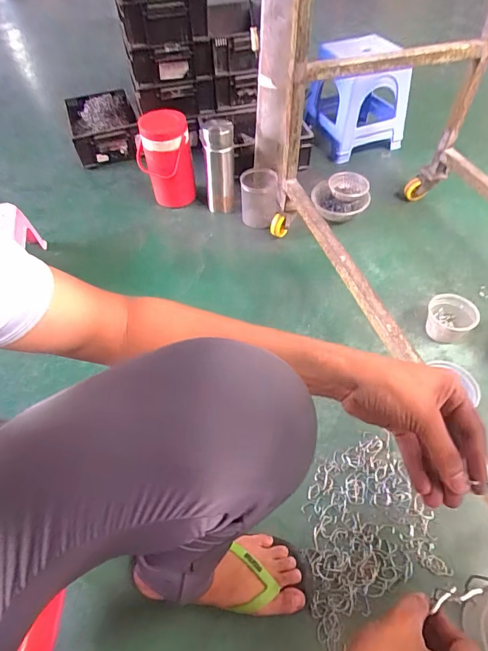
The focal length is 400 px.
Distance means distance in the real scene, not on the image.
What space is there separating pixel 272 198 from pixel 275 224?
8.7 centimetres

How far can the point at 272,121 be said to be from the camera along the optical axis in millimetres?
1117

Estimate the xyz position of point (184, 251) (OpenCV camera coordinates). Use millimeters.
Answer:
(-171, -214, 1149)

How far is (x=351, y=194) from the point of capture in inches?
46.24

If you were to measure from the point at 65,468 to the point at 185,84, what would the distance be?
129.7cm

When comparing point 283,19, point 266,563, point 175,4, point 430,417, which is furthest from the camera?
point 175,4

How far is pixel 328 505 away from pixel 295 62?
0.882m

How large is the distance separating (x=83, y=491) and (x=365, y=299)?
65.8 cm

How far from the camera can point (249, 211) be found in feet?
3.983

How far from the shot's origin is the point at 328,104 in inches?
60.11

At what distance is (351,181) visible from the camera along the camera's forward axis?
120.8 cm

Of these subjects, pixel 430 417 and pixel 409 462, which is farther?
pixel 409 462

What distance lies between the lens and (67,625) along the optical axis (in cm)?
59.2

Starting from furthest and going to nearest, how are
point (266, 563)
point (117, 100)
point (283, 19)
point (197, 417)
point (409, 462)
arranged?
point (117, 100), point (283, 19), point (266, 563), point (409, 462), point (197, 417)

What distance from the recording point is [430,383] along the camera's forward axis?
13.06 inches

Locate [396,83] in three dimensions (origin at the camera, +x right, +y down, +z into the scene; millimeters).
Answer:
(500, -796, 1310)

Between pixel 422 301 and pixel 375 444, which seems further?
pixel 422 301

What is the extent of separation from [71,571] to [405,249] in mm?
1059

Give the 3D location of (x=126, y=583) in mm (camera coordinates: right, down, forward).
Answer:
(-192, 420, 650)

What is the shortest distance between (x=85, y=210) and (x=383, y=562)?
4.030 feet

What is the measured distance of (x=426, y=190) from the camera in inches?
48.24

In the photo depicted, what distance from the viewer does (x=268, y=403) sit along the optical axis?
0.246 m

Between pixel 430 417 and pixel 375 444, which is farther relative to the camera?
pixel 375 444
